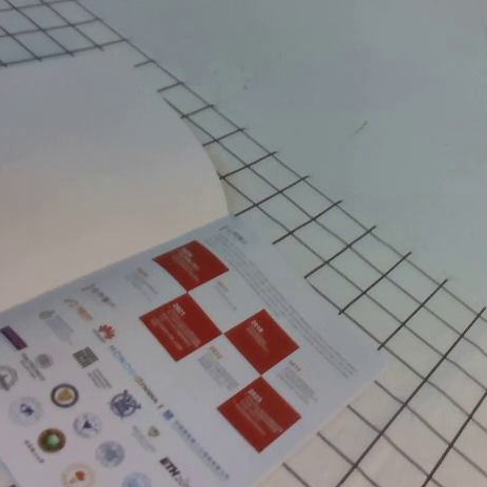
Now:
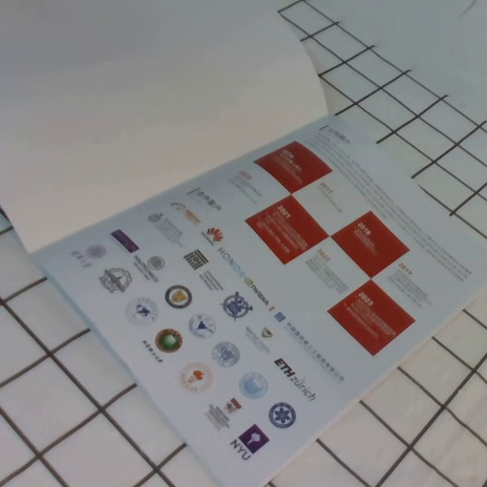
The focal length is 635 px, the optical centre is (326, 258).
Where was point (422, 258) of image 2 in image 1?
[311, 355]
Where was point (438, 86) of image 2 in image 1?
[332, 192]
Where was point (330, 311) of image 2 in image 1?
[219, 408]
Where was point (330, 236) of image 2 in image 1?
[223, 334]
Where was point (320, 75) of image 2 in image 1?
[223, 177]
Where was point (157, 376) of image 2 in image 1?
[37, 478]
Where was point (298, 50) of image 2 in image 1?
[200, 157]
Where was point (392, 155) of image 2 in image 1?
[286, 256]
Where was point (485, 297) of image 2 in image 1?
[368, 393]
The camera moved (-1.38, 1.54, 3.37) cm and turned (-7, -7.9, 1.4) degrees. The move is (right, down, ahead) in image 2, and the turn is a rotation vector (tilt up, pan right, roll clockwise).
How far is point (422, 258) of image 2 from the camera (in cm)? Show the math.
In image 1: (311, 355)
Lens distortion: small
Without the rotation = (311, 355) rotated by (7, 7.9, -1.4) degrees = (400, 276)
Shift in x = 400 − 422 = -22 px
Pixels from centre = 400 − 326 = 74 px
Depth = (focal length × move right − pixels from centre × move ahead) ÷ shift = (635 × (-1.38) − 74 × 3.37) ÷ (-22) = (-876.3 − 249.38) ÷ (-22) = -1125.68 ÷ (-22) = 51.2 cm
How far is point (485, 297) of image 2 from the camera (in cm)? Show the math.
In image 1: (368, 393)
Lens distortion: small
Without the rotation = (368, 393) rotated by (7, 7.9, -1.4) degrees = (458, 313)
Shift in x = 458 − 485 = -27 px
Pixels from centre = 458 − 326 = 132 px
Depth = (focal length × move right − pixels from centre × move ahead) ÷ shift = (635 × (-1.38) − 132 × 3.37) ÷ (-27) = (-876.3 − 444.84) ÷ (-27) = -1321.14 ÷ (-27) = 48.9 cm
